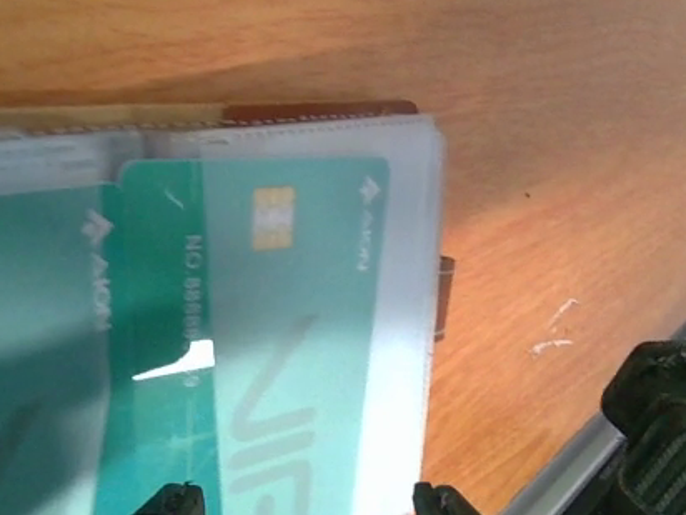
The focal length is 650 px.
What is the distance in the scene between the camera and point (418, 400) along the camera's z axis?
0.15m

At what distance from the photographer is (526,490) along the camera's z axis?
311 millimetres

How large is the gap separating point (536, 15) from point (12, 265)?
0.17m

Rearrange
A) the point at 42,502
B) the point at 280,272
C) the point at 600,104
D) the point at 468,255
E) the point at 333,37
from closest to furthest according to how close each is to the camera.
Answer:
1. the point at 42,502
2. the point at 280,272
3. the point at 333,37
4. the point at 468,255
5. the point at 600,104

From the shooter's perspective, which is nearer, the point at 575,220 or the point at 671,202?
the point at 575,220

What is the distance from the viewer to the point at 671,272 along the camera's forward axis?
0.42m

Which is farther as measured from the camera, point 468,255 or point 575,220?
point 575,220

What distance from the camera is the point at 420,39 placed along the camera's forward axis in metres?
0.16

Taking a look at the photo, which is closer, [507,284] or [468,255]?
[468,255]

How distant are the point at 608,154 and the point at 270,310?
21.1 centimetres

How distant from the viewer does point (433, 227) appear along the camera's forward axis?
14.2 centimetres

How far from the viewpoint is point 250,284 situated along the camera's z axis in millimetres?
113

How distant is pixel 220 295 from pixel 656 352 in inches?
2.83

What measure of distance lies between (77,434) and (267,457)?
0.04 metres

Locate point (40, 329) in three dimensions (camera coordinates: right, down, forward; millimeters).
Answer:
(-42, 10, 88)

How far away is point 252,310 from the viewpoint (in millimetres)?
115

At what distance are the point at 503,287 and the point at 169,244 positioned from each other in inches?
6.08

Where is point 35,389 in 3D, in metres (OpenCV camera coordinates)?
(-0.044, 0.019, 0.089)

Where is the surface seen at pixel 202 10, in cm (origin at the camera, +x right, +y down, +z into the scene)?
(-2.4, -4.2, 11.1)

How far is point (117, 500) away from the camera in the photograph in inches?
4.12

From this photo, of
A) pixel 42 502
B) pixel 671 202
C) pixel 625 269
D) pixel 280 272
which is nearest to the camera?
pixel 42 502

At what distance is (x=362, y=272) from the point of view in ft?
0.43

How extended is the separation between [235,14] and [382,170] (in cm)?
3.9
